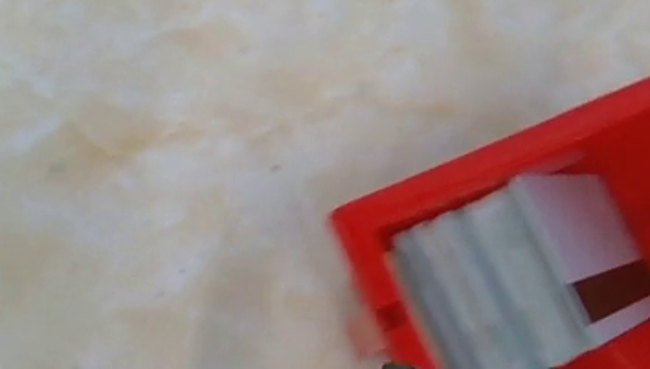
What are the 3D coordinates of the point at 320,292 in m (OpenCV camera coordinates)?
(-0.002, 0.042, 0.304)

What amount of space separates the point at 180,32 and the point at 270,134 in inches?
2.29

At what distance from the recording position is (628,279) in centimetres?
27.7

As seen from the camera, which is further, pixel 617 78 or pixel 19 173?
pixel 617 78

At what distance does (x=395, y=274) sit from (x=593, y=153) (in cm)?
8.3

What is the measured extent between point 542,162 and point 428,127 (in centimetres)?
8.1

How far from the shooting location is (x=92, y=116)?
31.7 centimetres

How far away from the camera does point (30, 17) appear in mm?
328

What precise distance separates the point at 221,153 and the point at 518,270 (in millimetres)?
130

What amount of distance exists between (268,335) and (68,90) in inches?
5.08

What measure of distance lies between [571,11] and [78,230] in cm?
21.7

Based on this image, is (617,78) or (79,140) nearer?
(79,140)

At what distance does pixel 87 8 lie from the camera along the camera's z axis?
0.33 m

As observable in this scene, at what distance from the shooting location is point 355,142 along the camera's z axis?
0.32 metres

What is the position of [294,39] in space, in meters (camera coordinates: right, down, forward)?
(-0.014, -0.058, 0.333)

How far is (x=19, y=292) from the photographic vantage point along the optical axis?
295 mm

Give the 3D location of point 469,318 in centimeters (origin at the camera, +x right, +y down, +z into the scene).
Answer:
(4.1, 4.0, 23.7)

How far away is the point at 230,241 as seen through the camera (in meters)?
0.31

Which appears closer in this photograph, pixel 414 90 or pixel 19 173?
pixel 19 173

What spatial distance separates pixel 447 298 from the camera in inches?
9.40

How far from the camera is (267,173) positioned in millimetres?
316
